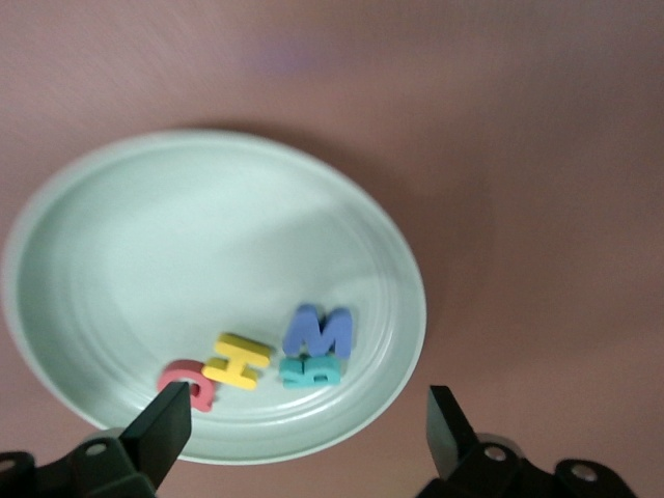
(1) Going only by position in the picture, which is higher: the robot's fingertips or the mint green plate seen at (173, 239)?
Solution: In the picture, the mint green plate seen at (173, 239) appears higher than the robot's fingertips.
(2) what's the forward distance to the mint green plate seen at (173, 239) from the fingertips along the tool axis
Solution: The mint green plate seen at (173, 239) is 4.1 cm ahead.
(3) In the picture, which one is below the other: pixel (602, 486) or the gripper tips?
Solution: Pixel (602, 486) appears below the gripper tips in the picture.
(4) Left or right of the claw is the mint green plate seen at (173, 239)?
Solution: Should be left.
